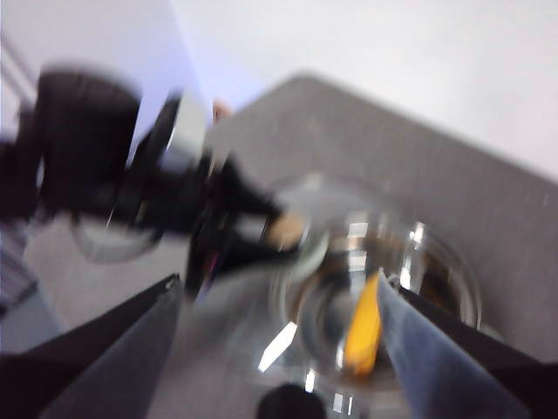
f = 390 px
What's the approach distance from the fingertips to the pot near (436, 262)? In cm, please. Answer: 31.9 centimetres
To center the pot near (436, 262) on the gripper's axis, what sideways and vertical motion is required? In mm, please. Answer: Right: 183 millimetres; down: 163 millimetres
